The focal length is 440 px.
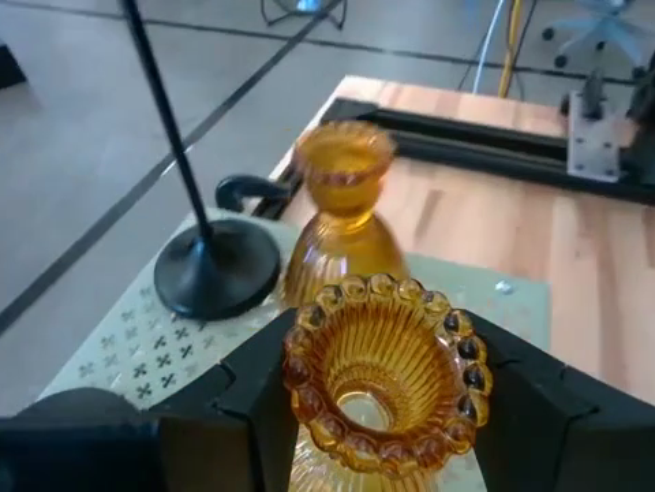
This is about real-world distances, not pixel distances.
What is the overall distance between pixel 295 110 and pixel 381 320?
232.6 cm

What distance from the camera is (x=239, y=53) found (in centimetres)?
276.8

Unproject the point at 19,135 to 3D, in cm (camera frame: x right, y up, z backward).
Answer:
(-154.7, 55.2, -224.2)

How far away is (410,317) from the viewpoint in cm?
8.5

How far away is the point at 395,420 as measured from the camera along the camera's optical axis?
87 mm

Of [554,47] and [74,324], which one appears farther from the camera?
[554,47]

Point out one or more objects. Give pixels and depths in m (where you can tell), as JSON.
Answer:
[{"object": "thin black stem holder", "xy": [216, 267], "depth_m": 0.225}, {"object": "amber glass holder", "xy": [378, 377]}]

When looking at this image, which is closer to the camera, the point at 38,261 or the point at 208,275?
the point at 208,275

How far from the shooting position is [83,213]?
71.34 inches

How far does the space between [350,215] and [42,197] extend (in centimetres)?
212.1

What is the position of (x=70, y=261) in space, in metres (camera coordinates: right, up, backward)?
(-0.944, -0.058, -1.634)

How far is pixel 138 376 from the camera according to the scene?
204 mm

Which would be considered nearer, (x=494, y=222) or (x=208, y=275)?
(x=208, y=275)

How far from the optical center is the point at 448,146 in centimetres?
52.9

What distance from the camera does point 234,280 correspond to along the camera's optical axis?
226 mm

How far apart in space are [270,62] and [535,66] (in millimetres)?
1546

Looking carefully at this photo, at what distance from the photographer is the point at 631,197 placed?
0.459 m

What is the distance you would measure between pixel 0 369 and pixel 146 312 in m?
1.461
